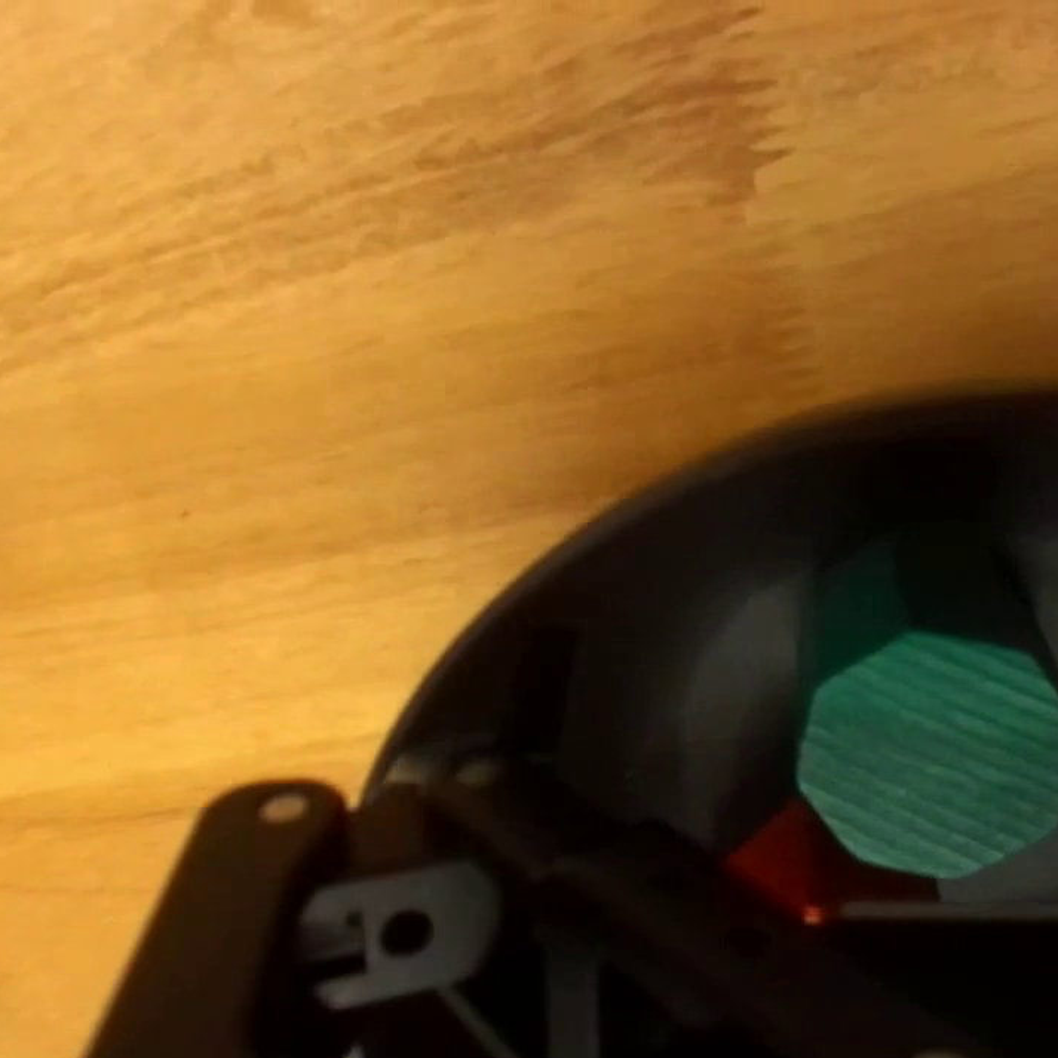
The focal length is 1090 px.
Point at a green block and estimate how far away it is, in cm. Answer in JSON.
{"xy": [943, 757], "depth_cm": 14.9}
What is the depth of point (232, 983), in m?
0.085
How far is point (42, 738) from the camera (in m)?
0.212
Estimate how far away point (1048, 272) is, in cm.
16.2
